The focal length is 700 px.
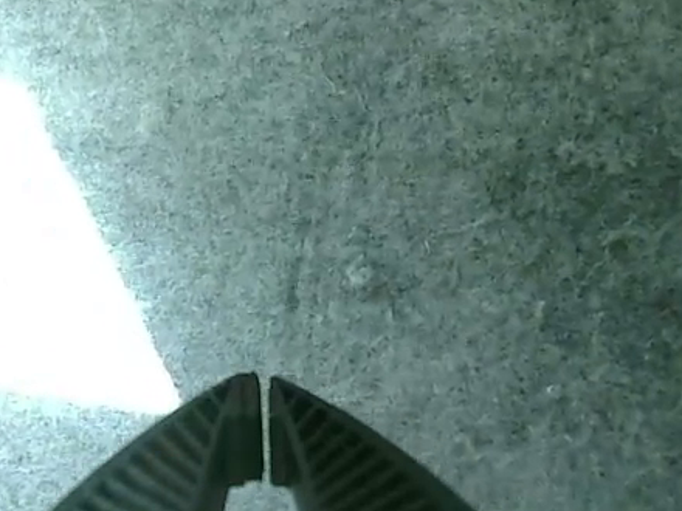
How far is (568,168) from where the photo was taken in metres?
0.264

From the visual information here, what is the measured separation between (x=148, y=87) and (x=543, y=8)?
0.504 ft

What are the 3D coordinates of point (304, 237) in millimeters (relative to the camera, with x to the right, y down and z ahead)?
(-14, -7, 271)

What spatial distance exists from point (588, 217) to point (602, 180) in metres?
0.014

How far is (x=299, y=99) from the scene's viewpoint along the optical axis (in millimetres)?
271

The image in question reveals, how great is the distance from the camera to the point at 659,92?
0.263 metres

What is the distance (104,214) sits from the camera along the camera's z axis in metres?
0.277

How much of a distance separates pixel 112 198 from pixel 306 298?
3.46 inches

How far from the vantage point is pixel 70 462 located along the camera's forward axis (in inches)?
10.81

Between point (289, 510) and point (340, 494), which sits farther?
point (289, 510)

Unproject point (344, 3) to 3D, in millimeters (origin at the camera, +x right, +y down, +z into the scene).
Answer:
(1, -96, 272)

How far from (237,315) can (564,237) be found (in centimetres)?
12.6

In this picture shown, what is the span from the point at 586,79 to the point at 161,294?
180 mm

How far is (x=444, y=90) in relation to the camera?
269 mm

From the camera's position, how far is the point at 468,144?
267mm

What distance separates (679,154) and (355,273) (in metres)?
0.123

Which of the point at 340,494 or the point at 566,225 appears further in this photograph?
the point at 566,225

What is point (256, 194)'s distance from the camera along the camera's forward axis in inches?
10.73

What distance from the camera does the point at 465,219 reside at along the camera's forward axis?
0.873 ft

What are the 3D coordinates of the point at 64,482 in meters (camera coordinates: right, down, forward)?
(-0.111, 0.092, 0.274)
